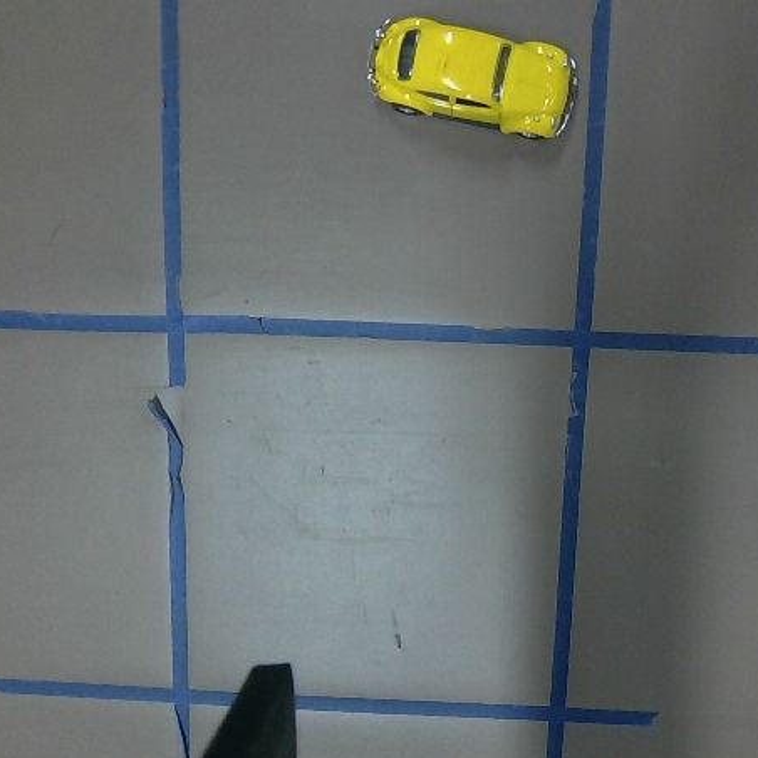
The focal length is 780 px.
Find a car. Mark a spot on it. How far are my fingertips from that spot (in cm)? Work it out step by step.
Where the fingertips would meet: pixel (526, 684), depth: about 16.0 cm
Car: pixel (430, 67), depth: about 41.2 cm
Forward = object depth - fingertip depth = 41.2 - 16.0 = 25.2 cm
Right of the fingertips: about -3.1 cm
Down from the fingertips: about -23.6 cm
Total distance = sqrt(forward^2 + right^2 + down^2) = sqrt(25.2^2 + (-3.1)^2 + (-23.6)^2) = 34.7 cm
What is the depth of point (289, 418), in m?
0.474
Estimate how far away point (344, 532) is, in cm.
48.5
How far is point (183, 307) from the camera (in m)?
0.465
